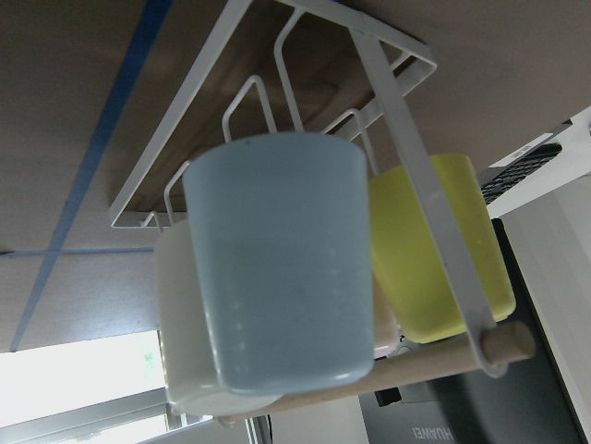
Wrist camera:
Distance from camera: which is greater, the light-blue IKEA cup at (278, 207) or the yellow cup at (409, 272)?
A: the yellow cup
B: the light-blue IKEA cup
A
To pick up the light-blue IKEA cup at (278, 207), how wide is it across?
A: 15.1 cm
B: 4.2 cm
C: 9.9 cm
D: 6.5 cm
D
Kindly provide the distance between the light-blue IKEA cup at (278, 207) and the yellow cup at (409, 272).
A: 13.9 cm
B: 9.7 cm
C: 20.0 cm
B
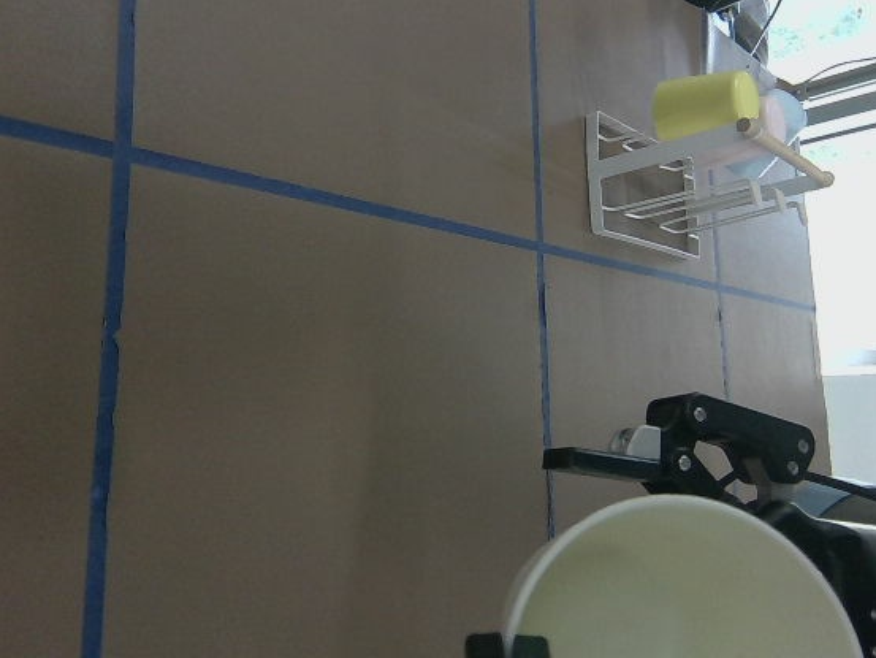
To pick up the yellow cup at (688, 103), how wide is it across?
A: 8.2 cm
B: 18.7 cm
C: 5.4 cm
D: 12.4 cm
C
